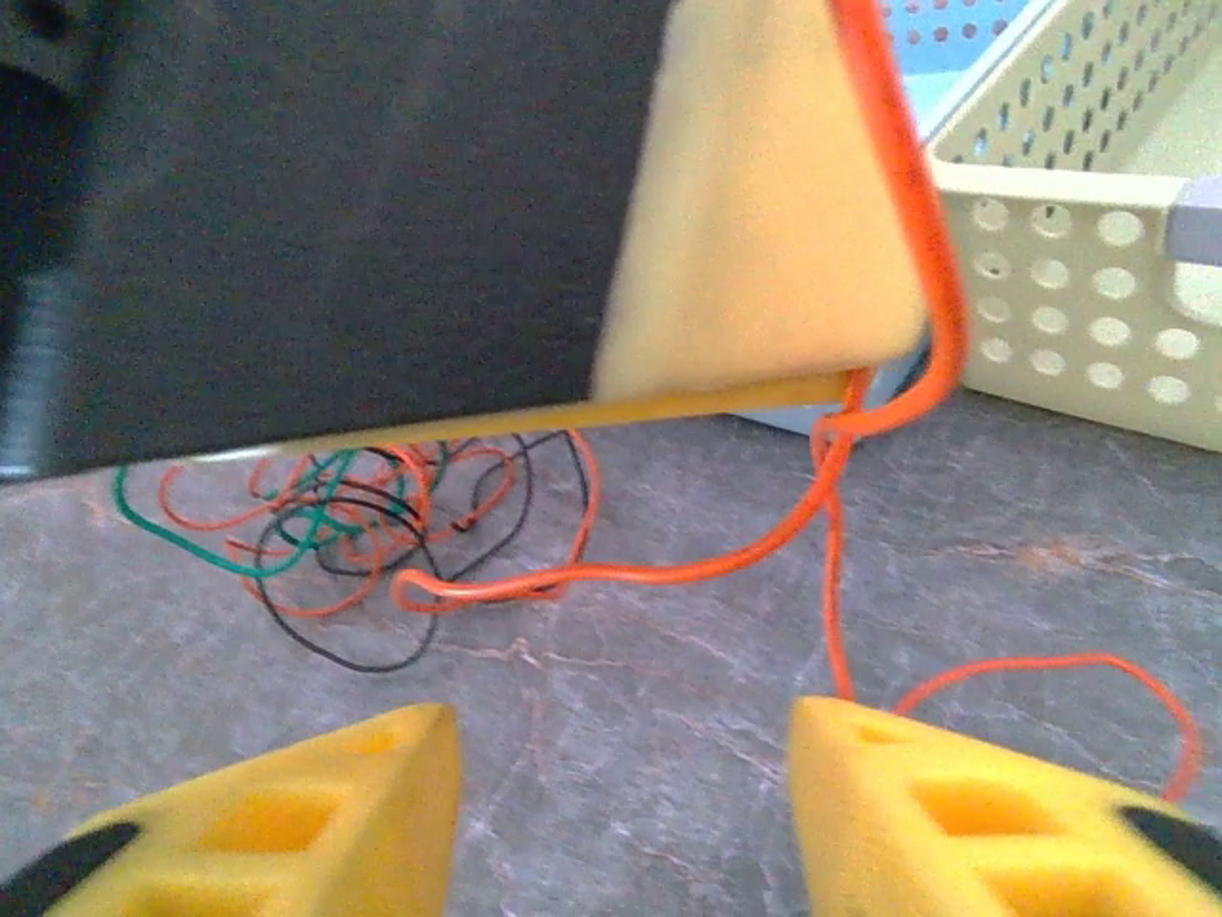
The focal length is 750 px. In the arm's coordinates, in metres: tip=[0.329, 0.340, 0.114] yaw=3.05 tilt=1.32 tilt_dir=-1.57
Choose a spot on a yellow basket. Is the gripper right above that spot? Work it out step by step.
Yellow basket: at (1079, 153)
Spot straight below the gripper: (621, 733)
Offset right in the picture ~ 0.151 m
Offset up in the picture ~ 0.218 m
Picture right, in the arm's axes = (cos(yaw), sin(yaw)) = (cos(3.05), sin(3.05)) = (-0.996, 0.091)
Picture up, in the arm's axes = (-sin(yaw), cos(yaw)) = (-0.091, -0.996)
Move = offset right * picture right + offset up * picture up = 0.151 * (-0.996, 0.091) + 0.218 * (-0.091, -0.996) = (-0.170, -0.203) m
New position = tip + move = (0.329, 0.340) + (-0.170, -0.203) = (0.159, 0.137) m
Distance to move = sqrt((-0.170)**2 + (-0.203)**2) = 0.265 m
Lined up (within 0.02 m)? 0.265 >= 0.02, so no
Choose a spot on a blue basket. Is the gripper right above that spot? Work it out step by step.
Blue basket: at (940, 37)
Spot straight below the gripper: (621, 733)
Offset right in the picture ~ 0.157 m
Offset up in the picture ~ 0.388 m
Picture right, in the arm's axes = (cos(yaw), sin(yaw)) = (cos(3.05), sin(3.05)) = (-0.996, 0.091)
Picture up, in the arm's axes = (-sin(yaw), cos(yaw)) = (-0.091, -0.996)
Move = offset right * picture right + offset up * picture up = 0.157 * (-0.996, 0.091) + 0.388 * (-0.091, -0.996) = (-0.192, -0.372) m
New position = tip + move = (0.329, 0.340) + (-0.192, -0.372) = (0.137, -0.032) m
Distance to move = sqrt((-0.192)**2 + (-0.372)**2) = 0.419 m
Lined up (within 0.02 m)? 0.419 >= 0.02, so no
